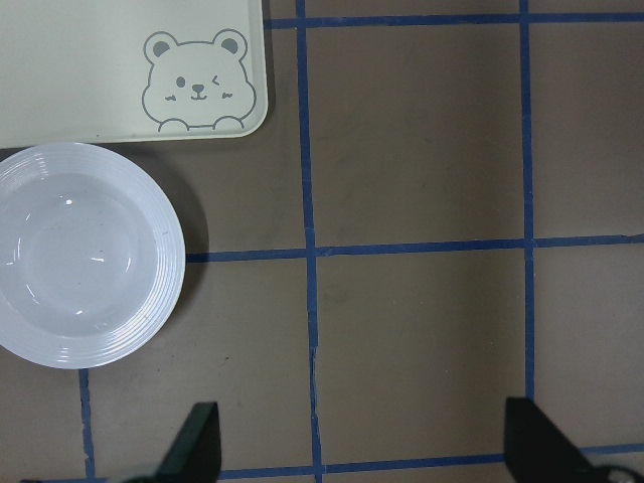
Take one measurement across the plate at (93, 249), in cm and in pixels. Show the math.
Actual size: about 21.8 cm
Edge pixels: (92, 146), (92, 366)
Apparent size = 366 - 146 = 220 px
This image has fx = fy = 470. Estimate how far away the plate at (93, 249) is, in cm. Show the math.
Distance from the camera = focal length * actual size / apparent size = 470 * 21.8 / 220 = 46.6 cm
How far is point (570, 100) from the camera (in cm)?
50.2
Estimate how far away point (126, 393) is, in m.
0.50
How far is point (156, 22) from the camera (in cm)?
47.7
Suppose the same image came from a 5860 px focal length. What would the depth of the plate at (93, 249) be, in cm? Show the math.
Distance from the camera = focal length * actual size / apparent size = 5860 * 21.8 / 220 = 580.7 cm
